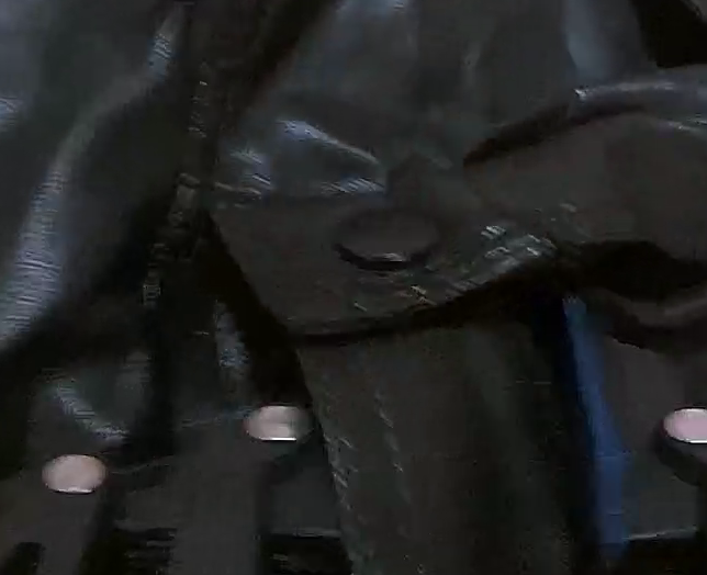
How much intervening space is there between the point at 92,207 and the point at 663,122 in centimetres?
11.1

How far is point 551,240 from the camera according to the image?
0.101 metres

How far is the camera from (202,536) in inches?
2.81

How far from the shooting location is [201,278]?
12.3 centimetres

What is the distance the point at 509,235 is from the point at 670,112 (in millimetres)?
58

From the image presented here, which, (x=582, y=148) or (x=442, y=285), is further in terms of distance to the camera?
(x=582, y=148)

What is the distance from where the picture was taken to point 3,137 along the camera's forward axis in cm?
11.1

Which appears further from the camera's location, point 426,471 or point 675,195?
point 675,195

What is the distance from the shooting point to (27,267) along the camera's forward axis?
0.101 meters

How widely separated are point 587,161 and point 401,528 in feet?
0.239

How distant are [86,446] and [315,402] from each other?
0.041 m

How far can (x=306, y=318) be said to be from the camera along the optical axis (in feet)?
0.310

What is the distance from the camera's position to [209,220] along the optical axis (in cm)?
12.6

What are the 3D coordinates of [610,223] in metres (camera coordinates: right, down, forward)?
(0.043, -0.010, 0.107)

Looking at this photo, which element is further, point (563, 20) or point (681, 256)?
point (563, 20)

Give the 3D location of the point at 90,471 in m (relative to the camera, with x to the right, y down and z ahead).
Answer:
(-0.035, 0.025, 0.082)

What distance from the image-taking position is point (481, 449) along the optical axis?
0.091m

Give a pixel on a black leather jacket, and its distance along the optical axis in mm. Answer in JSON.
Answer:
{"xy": [65, 96], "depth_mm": 116}
